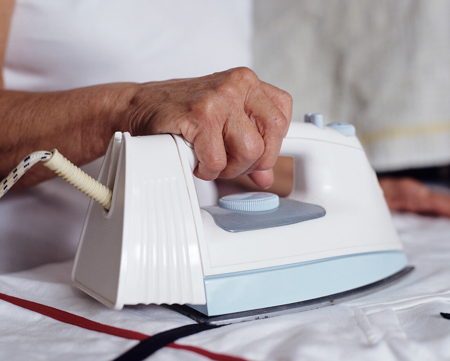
**Question:** Report the longest visible dimension of the gray panel on iron at <265, 216>.
**Answer:** 3.4 inches.

**Question:** what depth is the gray panel on iron at <265, 216> at
**Answer:** 19.6 inches.

**Question:** How far does the metal soleplate lie from the point of view of this shot?
**Answer:** 18.5 inches.

